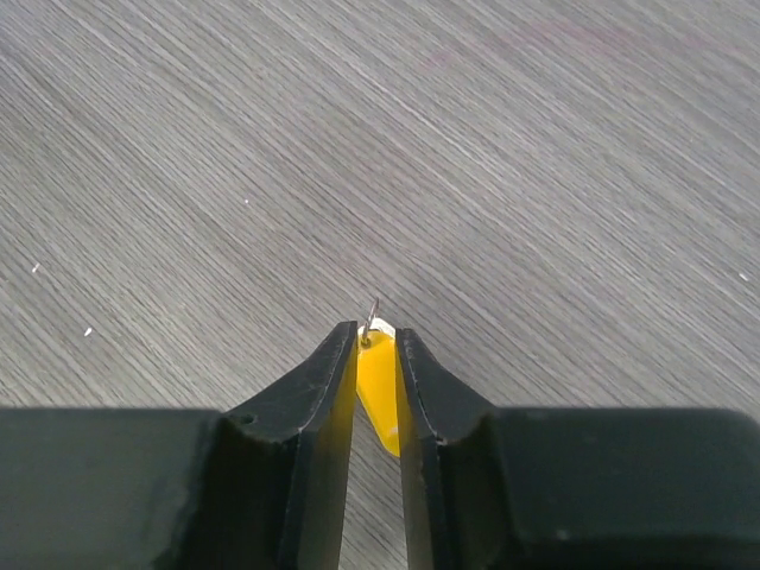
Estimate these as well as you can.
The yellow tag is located 2.6 centimetres from the end effector's fingertips.
